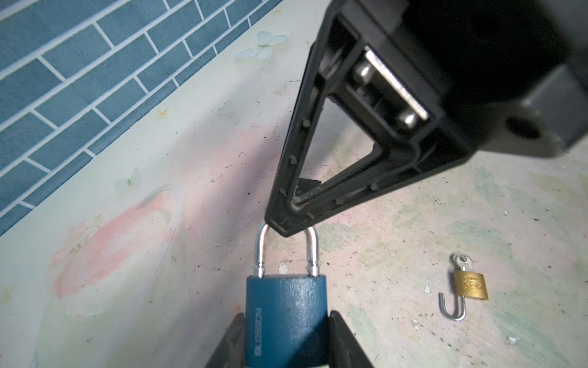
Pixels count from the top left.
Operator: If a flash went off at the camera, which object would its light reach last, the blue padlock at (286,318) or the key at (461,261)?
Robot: the key
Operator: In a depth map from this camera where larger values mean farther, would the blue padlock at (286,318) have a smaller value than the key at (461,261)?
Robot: yes
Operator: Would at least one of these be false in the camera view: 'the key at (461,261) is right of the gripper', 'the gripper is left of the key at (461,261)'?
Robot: no
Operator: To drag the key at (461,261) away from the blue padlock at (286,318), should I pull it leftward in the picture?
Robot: no
